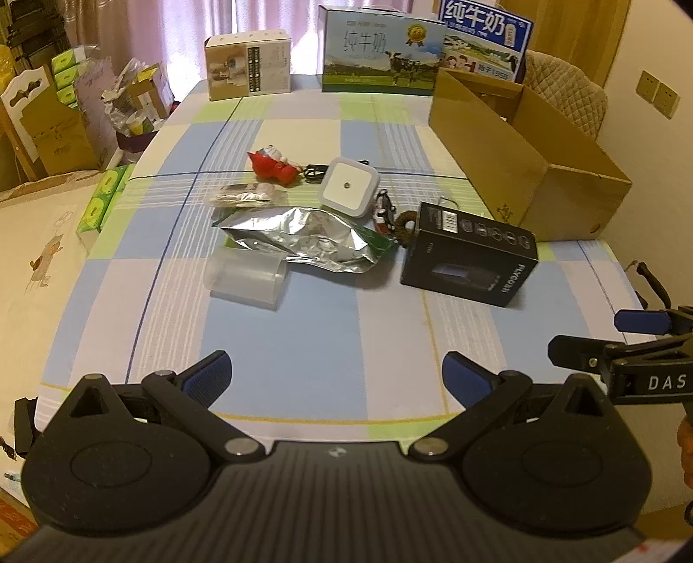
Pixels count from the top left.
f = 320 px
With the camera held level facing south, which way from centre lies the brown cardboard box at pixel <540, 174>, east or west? west
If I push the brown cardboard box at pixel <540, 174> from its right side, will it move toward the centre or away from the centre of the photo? toward the centre
